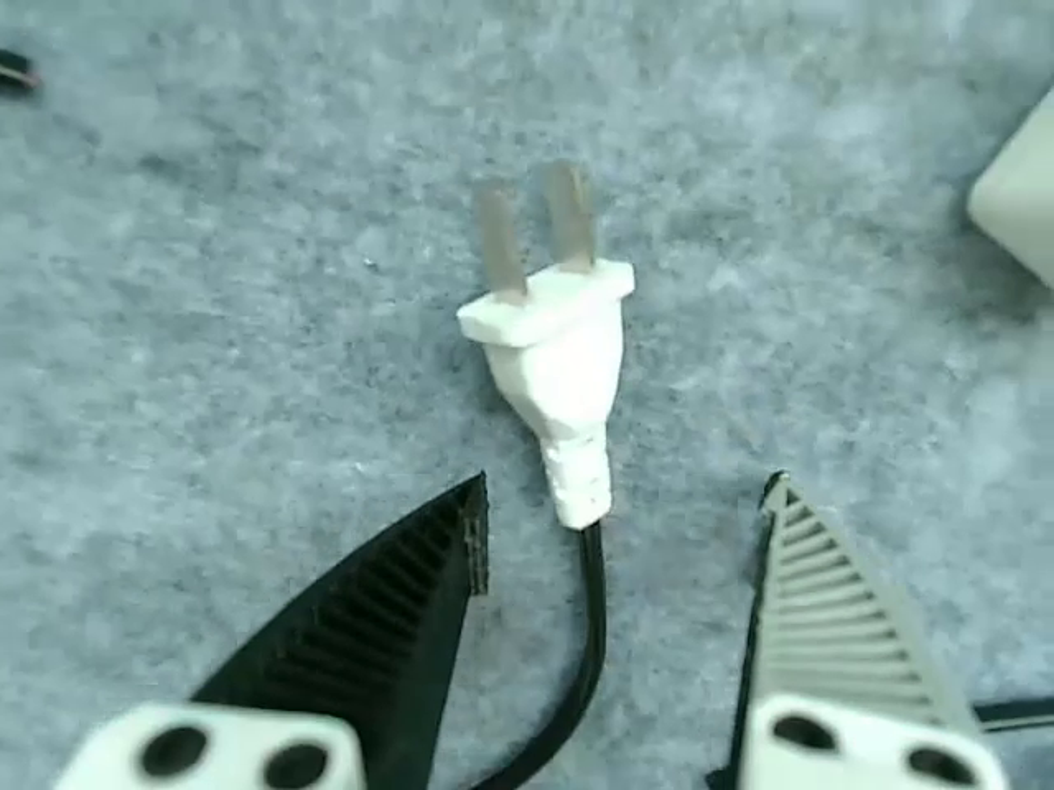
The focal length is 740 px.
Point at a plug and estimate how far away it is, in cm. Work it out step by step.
Position in the image: (552, 353)
Edges: (464, 334), (621, 351)
Apparent span = √((621 - 464)² + (351 - 334)²) = 158 px
Physical span ≈ 2.3 cm
Depth = focal length × physical span / apparent span = 740 × 2.3 / 158 = 10.8 cm
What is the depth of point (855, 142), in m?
0.106
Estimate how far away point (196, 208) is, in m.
0.107
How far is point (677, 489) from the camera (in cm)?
12.6
